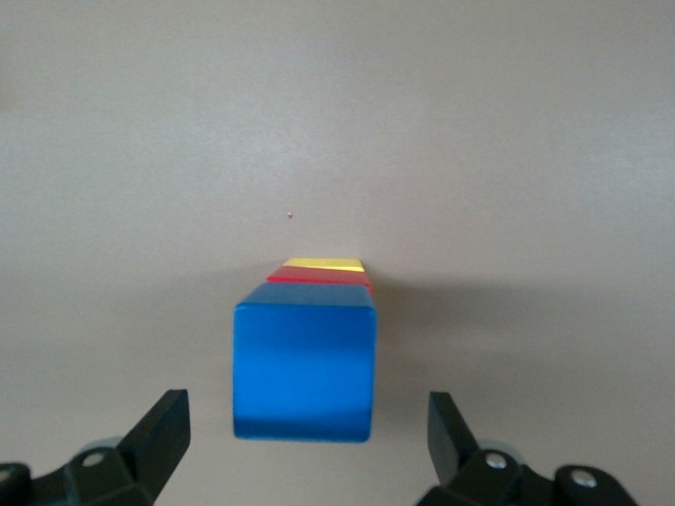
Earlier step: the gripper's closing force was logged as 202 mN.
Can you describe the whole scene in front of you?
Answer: A blue block sits in front, with a red and a yellow one showing behind or beneath it, on a plain pale grey surface. My two black gripper fingers are open at the bottom of the view. A soft shadow falls to the right of the blocks, and there is a tiny reddish speck on the surface beyond them.
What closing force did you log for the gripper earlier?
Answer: 202 mN
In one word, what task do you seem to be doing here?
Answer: Stacking
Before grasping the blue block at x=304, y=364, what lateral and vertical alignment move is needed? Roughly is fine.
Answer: 0 in left, then 1 in up
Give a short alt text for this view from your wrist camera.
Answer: Colored blocks between open gripper fingers
